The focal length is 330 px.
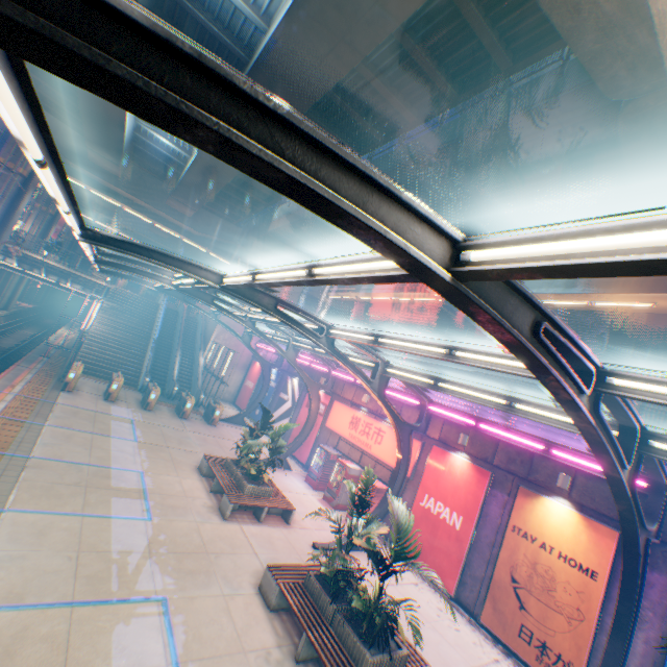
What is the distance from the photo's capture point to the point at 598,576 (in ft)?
28.9

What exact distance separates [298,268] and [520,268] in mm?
3533

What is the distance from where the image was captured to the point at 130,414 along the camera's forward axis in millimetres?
17516

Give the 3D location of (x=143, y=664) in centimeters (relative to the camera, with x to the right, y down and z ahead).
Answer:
(-318, 553, 557)

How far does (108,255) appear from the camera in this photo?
76438 millimetres

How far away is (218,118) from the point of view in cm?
174

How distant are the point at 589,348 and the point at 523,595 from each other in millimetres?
26473

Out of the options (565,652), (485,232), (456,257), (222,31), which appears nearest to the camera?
(456,257)

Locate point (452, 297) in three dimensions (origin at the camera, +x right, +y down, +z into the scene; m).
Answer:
(1.10, -0.33, 3.09)

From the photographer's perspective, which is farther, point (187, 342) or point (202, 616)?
point (187, 342)

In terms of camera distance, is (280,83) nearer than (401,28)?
No

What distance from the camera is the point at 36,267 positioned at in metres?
27.5

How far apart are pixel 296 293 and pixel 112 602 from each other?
29.2m

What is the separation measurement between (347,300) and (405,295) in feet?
32.4

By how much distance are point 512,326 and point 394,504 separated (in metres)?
5.70

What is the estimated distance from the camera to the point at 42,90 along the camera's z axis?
67.7ft

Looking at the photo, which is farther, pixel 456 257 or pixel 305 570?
pixel 305 570

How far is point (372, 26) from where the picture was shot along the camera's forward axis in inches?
321

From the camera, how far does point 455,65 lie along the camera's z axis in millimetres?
10070

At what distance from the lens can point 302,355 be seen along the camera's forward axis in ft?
82.4

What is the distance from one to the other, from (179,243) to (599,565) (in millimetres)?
44402

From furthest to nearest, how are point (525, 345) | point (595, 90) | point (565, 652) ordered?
point (595, 90) > point (565, 652) > point (525, 345)

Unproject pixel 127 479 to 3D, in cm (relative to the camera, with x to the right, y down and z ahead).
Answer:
(-682, 485, 1105)
